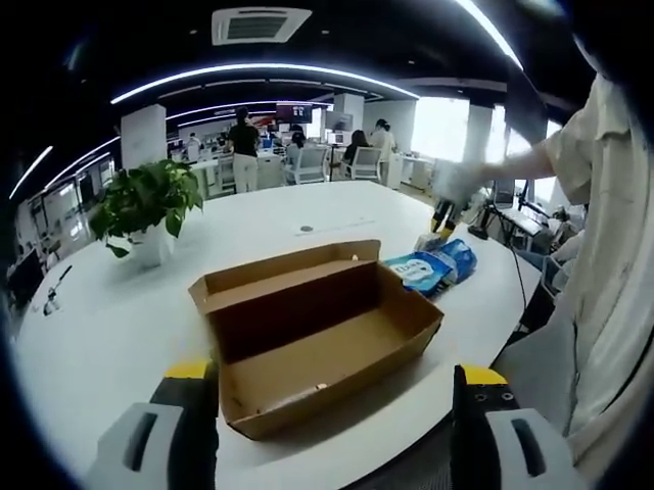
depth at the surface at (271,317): 30.2 cm
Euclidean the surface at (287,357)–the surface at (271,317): 6.5 cm
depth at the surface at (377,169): 303.2 cm
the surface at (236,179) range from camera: 244.9 cm
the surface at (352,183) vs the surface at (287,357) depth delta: 94.7 cm
